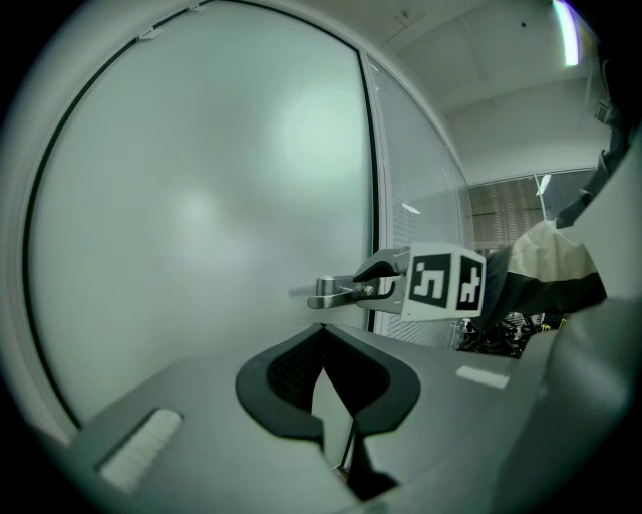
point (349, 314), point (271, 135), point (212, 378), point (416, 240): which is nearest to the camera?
point (212, 378)

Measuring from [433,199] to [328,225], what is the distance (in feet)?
2.321

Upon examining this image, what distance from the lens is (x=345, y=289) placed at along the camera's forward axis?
0.285 metres

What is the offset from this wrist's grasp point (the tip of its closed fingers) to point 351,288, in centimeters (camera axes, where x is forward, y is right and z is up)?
(17.6, 4.9, -1.2)

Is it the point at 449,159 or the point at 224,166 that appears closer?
the point at 224,166

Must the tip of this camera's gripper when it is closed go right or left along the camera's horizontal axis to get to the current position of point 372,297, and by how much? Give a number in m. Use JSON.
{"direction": "right", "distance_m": 0.079}

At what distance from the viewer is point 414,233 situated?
0.521 metres

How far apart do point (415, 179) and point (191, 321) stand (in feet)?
2.759

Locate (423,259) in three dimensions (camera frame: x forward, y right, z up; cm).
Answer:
(15.2, 11.4, -0.5)

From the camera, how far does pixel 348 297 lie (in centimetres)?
27.3

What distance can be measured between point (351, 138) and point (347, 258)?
357 millimetres

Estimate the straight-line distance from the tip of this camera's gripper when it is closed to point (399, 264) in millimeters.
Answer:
134

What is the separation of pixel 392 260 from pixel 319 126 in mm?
372

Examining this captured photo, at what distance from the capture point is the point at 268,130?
257 mm

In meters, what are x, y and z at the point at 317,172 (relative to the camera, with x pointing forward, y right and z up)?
(0.319, -0.011, 0.188)

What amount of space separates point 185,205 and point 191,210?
0.014 metres

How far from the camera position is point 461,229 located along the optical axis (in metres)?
1.057

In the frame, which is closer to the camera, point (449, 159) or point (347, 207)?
point (347, 207)

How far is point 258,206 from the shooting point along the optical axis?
0.254m

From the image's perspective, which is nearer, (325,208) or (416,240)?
(325,208)

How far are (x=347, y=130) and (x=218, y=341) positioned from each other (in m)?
0.604

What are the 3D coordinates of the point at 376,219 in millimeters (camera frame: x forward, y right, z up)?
(404, 152, 99)

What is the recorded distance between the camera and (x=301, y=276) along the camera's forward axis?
296 mm

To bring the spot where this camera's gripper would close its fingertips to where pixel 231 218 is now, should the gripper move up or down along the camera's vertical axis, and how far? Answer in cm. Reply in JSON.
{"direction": "up", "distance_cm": 11.5}

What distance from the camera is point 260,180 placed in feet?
0.835

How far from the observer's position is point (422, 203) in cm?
57.9

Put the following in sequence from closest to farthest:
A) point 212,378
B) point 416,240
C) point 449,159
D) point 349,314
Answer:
point 212,378
point 349,314
point 416,240
point 449,159
